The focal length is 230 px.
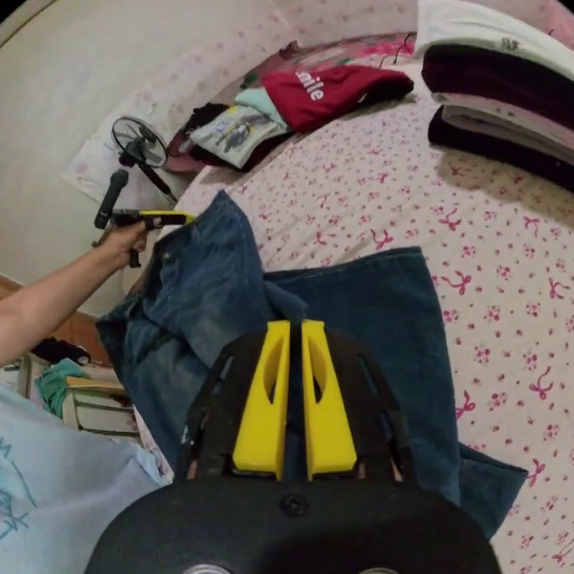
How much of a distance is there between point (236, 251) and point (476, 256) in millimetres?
331

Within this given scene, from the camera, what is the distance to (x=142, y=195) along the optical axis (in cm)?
151.7

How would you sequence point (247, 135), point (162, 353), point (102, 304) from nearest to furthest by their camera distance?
point (162, 353)
point (247, 135)
point (102, 304)

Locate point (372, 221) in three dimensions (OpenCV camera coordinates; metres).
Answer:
(0.111, -0.088, 0.295)

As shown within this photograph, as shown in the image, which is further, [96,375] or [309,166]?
[96,375]

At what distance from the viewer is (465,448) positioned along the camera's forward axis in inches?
5.18

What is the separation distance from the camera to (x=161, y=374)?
0.344 meters

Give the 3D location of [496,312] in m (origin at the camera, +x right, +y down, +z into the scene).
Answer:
(0.206, 0.016, 0.175)

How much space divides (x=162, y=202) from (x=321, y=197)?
1667 millimetres

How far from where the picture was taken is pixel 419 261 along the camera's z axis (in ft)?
0.728

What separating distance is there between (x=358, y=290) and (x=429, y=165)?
0.774ft

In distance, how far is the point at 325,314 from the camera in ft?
0.842

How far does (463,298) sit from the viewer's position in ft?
0.650

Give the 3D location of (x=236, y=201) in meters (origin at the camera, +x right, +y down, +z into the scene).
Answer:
(-0.107, -0.186, 0.491)

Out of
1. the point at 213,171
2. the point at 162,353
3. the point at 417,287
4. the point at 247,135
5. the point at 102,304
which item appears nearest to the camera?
the point at 417,287

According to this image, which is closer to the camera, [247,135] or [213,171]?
[247,135]

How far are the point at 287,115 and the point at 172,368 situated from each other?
1.870ft

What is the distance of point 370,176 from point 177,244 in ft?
1.341

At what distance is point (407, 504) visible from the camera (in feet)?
0.114

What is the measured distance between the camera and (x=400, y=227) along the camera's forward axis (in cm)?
27.1

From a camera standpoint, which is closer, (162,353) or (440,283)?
(440,283)

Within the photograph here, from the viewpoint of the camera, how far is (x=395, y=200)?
294 millimetres

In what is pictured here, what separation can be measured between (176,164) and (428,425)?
1865 mm
